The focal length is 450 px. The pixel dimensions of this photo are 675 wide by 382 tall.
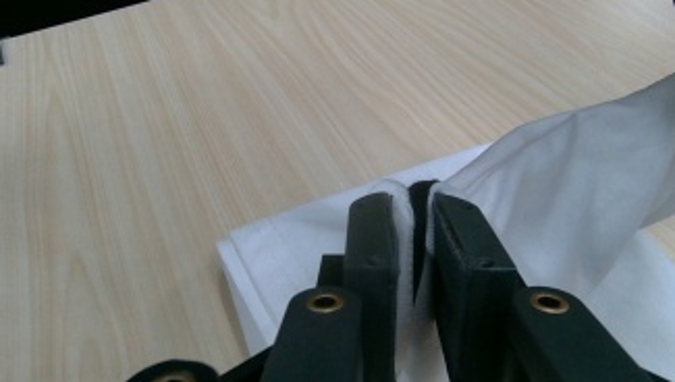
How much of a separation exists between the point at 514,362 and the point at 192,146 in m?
0.25

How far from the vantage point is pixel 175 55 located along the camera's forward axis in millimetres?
344

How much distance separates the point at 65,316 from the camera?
218 millimetres

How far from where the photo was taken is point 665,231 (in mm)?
219

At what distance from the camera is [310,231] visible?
0.21 meters

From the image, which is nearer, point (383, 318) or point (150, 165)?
point (383, 318)

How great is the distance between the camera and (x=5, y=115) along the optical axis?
1.025ft

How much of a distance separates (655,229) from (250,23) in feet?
1.03

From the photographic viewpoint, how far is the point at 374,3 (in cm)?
37.4

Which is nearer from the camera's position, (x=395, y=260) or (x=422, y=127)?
(x=395, y=260)

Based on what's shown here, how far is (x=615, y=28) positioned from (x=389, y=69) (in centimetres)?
18.0

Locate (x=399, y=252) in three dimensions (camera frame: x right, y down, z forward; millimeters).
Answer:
(13, 13, 94)

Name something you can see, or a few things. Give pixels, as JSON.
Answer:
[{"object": "cloth", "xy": [595, 171]}]

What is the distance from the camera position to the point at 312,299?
0.240 feet

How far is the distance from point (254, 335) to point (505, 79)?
23.0cm

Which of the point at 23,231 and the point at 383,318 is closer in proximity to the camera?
the point at 383,318

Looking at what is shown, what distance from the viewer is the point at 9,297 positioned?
227 mm

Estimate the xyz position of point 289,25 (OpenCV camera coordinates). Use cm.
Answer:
(-3.7, -13.0, 36.1)
